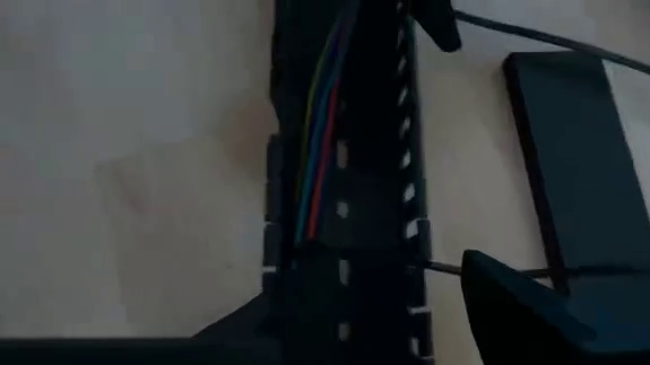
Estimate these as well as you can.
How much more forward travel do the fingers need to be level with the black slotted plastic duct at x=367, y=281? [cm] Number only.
3.3

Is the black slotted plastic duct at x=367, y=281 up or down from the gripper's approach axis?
down

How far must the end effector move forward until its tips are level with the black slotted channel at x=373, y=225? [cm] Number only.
4.6

